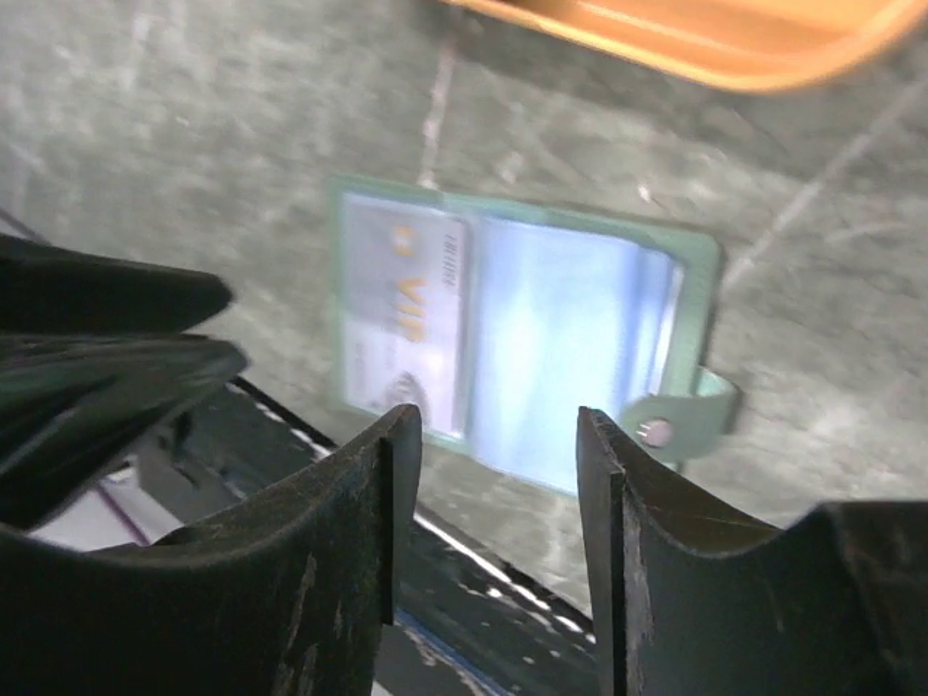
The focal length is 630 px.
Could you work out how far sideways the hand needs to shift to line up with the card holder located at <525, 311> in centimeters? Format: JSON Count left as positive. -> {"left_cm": -0.7}
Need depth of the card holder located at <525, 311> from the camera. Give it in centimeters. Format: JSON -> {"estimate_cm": 21.8}
